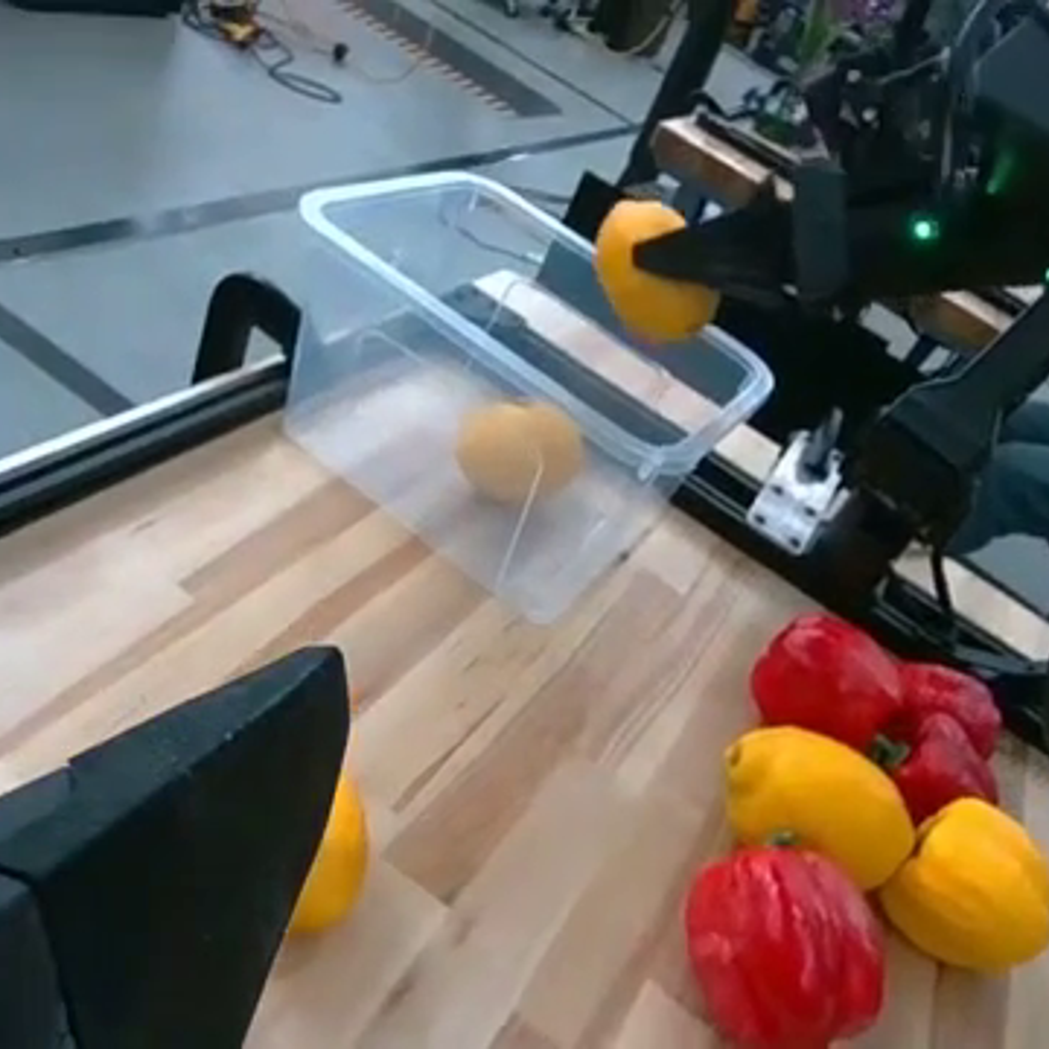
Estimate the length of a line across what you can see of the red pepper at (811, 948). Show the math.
True size ≈ 8.3 cm
Endpoints: (689, 948), (881, 948)
Size in pixels = 881 − 689 = 192 px
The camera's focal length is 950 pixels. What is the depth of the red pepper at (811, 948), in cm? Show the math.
Distance from the camera = focal length × true size / size in pixels = 950 × 8.3 / 192 = 41.1 cm
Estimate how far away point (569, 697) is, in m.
0.517
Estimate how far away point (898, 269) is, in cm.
44.2
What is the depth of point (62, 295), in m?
1.890
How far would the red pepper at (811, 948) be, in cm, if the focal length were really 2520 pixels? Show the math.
Distance from the camera = focal length × true size / size in pixels = 2520 × 8.3 / 192 = 108.9 cm
